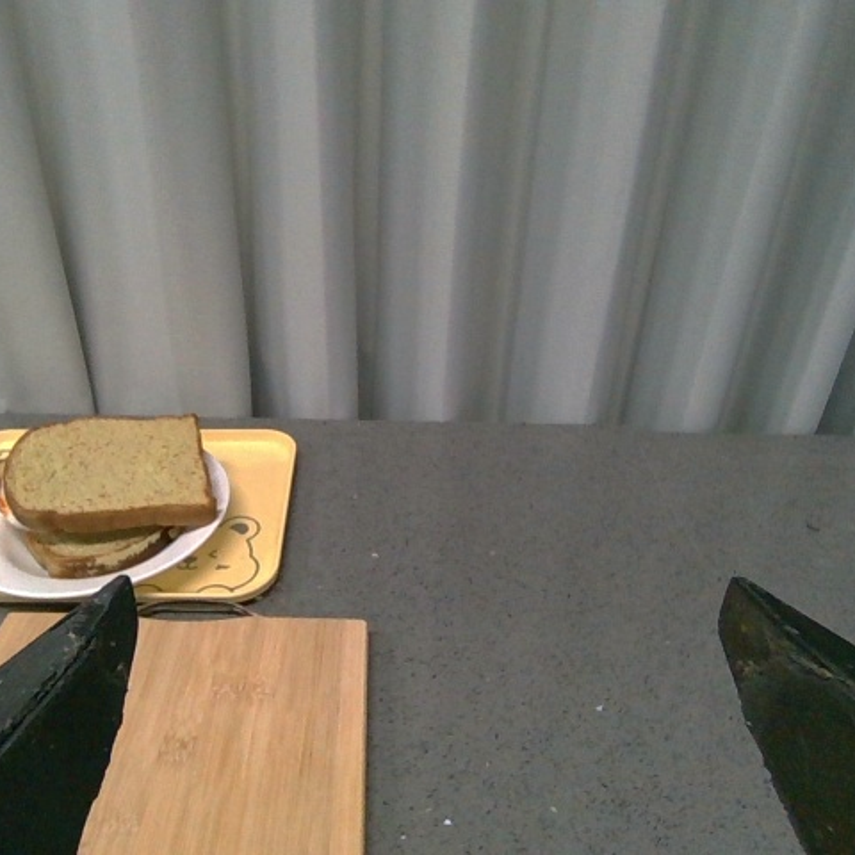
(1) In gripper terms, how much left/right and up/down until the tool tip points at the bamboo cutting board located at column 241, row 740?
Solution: 7.1 cm to the left; 26.8 cm down
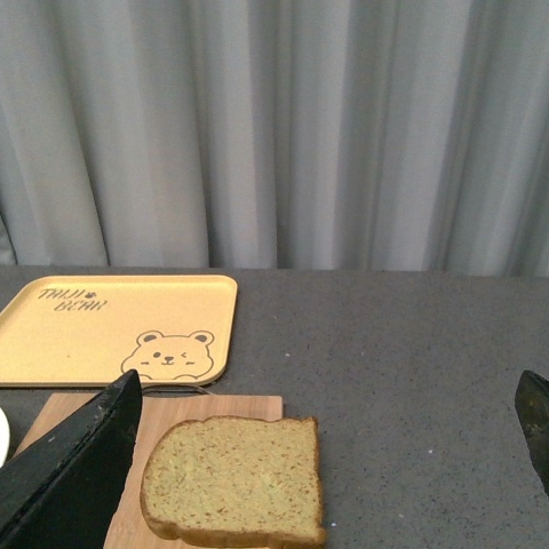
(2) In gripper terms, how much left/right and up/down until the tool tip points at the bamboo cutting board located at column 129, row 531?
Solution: 12.7 cm to the left; 27.6 cm down
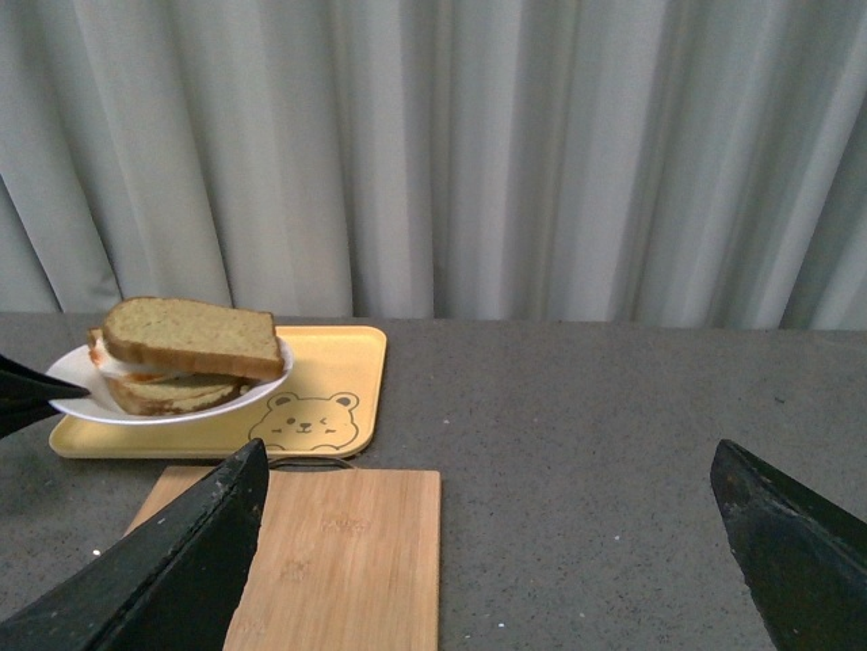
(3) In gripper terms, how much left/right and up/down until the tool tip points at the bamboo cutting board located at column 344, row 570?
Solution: 7.2 cm to the left; 26.6 cm down
